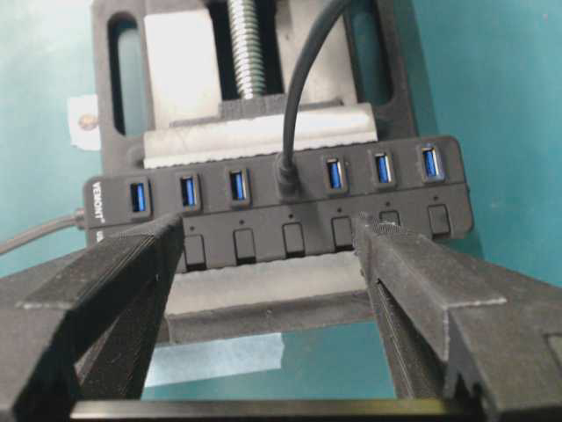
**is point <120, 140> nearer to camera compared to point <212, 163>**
No

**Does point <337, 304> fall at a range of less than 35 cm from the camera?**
Yes

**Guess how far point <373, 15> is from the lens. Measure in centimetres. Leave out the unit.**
31.6

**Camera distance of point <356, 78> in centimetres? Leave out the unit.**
28.9

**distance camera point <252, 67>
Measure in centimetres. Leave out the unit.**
26.4

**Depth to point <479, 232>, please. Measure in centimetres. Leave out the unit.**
29.5

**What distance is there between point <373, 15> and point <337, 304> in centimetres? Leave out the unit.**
16.9

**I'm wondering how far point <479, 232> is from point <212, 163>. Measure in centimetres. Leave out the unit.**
14.5

